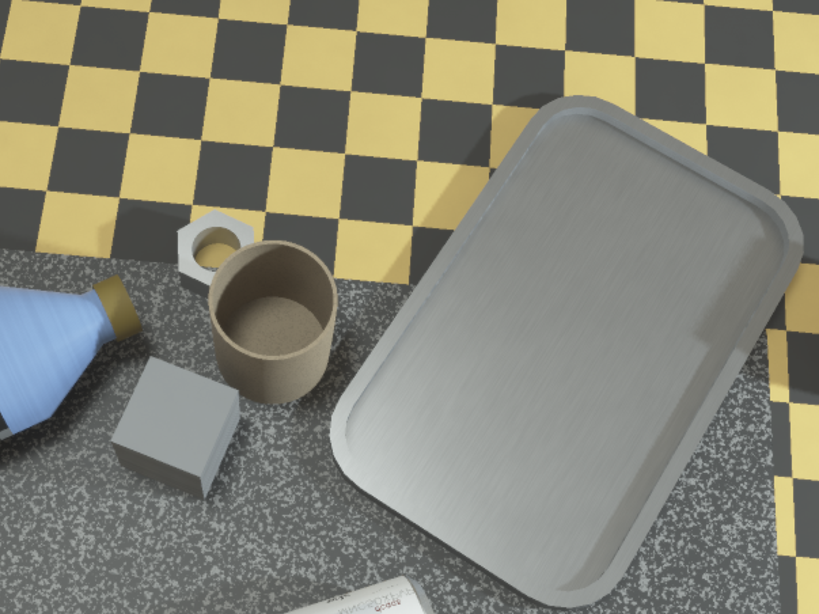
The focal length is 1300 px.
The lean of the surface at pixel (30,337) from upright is 57 deg.
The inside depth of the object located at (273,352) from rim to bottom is 6 cm.
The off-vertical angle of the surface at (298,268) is 0 deg.
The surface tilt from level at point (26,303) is 37 deg.
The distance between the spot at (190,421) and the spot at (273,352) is 7 cm.
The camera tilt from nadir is 23 deg.
